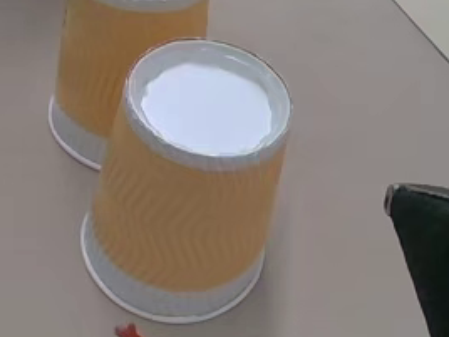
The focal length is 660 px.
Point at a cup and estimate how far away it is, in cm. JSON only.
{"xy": [176, 225], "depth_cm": 21.2}
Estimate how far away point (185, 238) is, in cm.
21.7
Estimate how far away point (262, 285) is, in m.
0.262
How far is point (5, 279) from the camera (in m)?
0.252
